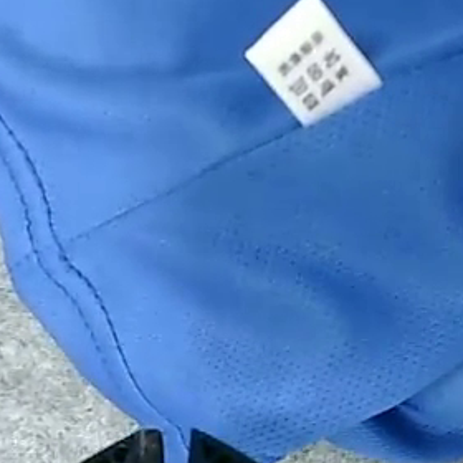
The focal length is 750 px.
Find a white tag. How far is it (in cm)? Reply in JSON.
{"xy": [306, 58], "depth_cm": 15.1}
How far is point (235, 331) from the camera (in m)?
0.159
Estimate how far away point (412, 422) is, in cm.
16.5
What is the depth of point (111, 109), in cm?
15.4
